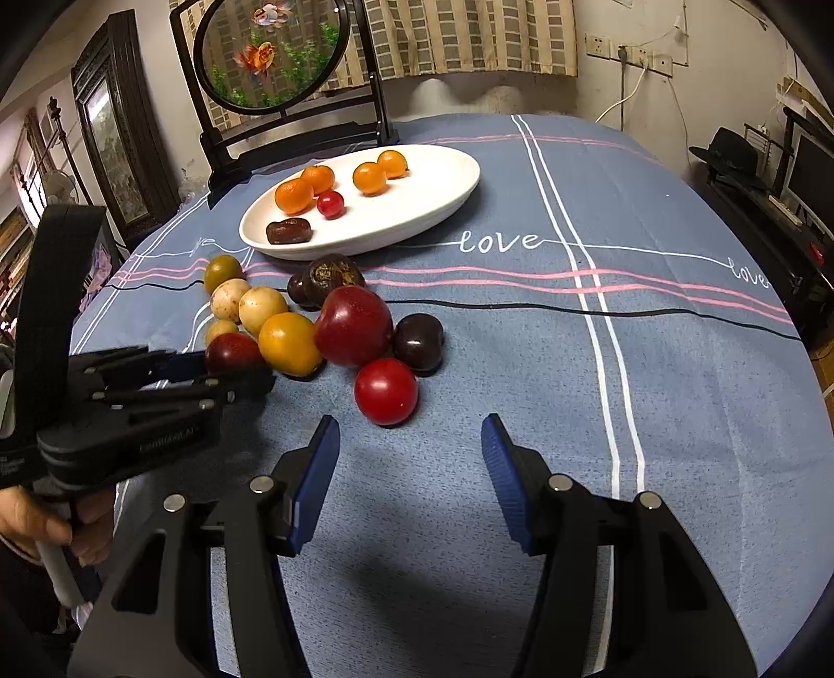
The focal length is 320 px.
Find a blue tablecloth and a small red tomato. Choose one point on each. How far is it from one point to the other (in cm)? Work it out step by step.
Blue tablecloth: pixel (652, 365), depth ≈ 14.3 cm
Small red tomato: pixel (386, 391), depth ≈ 14.7 cm
Offset across the image ≈ 14.7 cm
Depth offset = 14.7 − 14.3 = 0.4 cm
Distance = √(offset across the image² + depth offset²) = √(14.7² + 0.4²) = 14.7 cm
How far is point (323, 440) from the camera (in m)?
0.101
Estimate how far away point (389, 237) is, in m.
0.229
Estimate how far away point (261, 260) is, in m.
0.282
